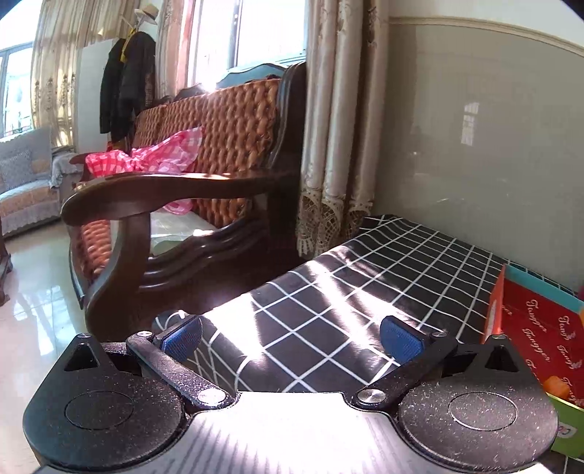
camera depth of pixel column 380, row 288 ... 33.6 cm
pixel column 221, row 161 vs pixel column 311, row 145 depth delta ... 21.4 cm
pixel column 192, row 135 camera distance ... 93.3 cm
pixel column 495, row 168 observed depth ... 44.7 cm
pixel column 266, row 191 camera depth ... 64.4 cm
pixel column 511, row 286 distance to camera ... 29.3 cm
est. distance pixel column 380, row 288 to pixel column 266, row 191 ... 40.4 cm
